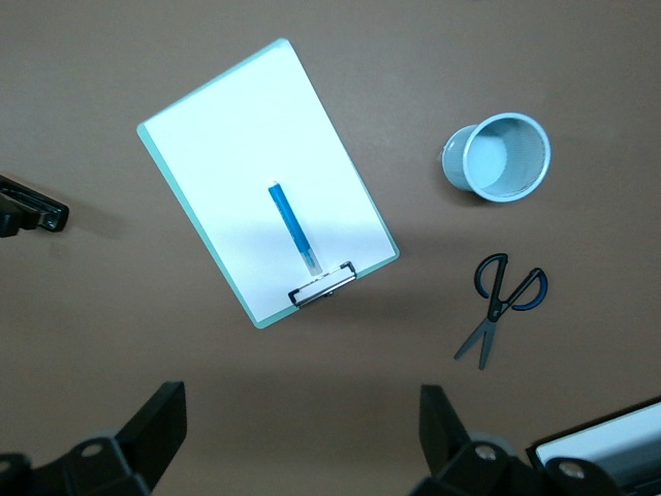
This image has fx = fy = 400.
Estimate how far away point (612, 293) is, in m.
0.528
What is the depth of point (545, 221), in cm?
51.3
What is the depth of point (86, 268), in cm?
54.4
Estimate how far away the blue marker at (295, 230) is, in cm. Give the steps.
True size ≈ 12.9 cm
Endpoints: (273, 186), (317, 274)
Size in the image = √((317 - 273)² + (274 - 186)²) = 98 px
Depth = focal length × true size / size in the image = 400 × 12.9 / 98 = 52.7 cm
